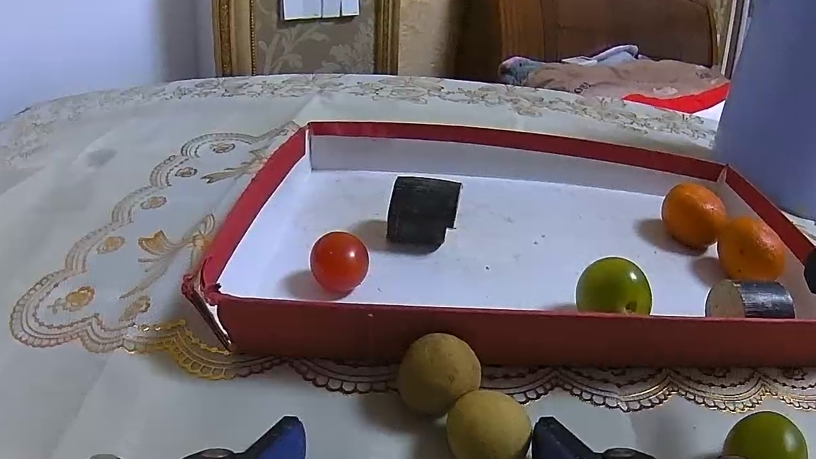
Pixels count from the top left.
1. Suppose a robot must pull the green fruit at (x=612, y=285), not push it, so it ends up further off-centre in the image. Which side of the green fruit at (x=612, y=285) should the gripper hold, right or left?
right
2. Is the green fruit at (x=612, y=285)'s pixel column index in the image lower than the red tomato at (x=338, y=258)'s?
no
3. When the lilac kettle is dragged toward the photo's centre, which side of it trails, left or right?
right
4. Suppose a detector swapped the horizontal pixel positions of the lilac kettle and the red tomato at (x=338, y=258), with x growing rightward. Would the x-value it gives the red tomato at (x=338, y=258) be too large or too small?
too large
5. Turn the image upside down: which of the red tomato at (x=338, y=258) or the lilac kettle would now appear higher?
the red tomato
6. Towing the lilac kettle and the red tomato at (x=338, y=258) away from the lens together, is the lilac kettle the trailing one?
no
